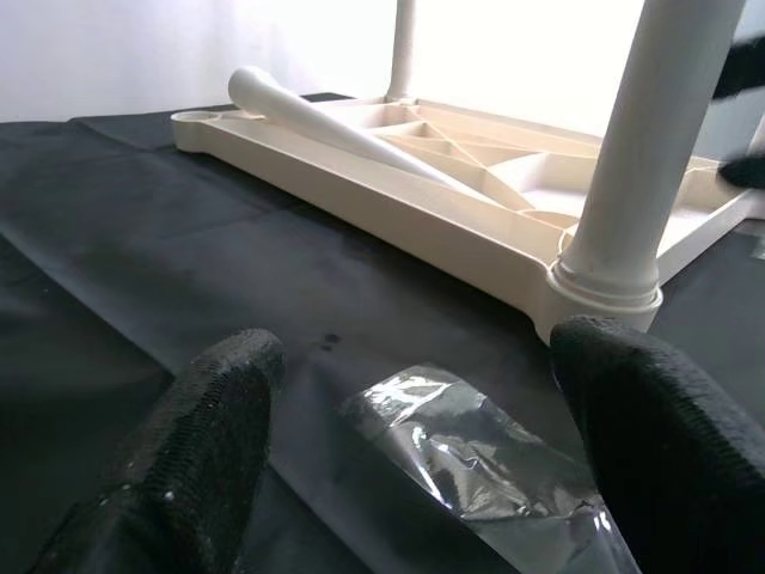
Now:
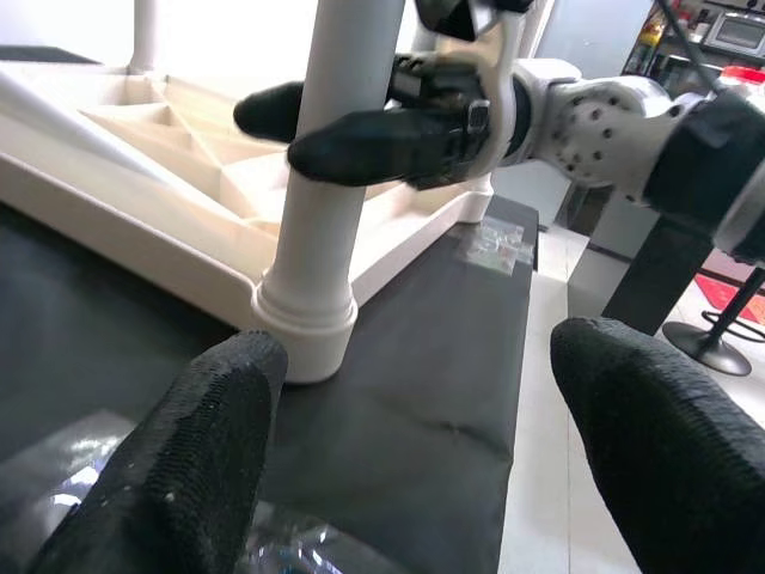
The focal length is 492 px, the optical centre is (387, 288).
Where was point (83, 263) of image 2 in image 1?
[382, 251]
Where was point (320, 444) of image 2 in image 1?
hidden
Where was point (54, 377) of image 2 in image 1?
[378, 337]
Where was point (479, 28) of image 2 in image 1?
out of view
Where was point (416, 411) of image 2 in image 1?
hidden
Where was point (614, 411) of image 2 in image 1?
on the gripper
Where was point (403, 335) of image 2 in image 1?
[702, 329]
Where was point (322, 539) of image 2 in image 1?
hidden
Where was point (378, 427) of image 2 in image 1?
hidden
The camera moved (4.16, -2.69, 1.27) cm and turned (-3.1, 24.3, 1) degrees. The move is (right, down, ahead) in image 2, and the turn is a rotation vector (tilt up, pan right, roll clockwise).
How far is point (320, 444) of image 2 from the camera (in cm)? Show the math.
Match in image 1: hidden, so can't triangulate
Estimated depth ≈ 23.5 cm
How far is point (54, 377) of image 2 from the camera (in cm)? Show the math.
Match in image 1: (378, 337)
Lens distortion: small
Without the rotation = (378, 337) rotated by (3.1, -24.3, -1) degrees = (155, 316)
Shift in x = 155 − 54 = 101 px
Pixels from centre = 155 − 387 = -232 px
Depth = (focal length × move right − pixels from centre × move ahead) ÷ shift = (492 × 4.16 − (-232) × 1.27) ÷ 101 = (2046.72 − (-294.64)) ÷ 101 = 2341.36 ÷ 101 = 23.2 cm
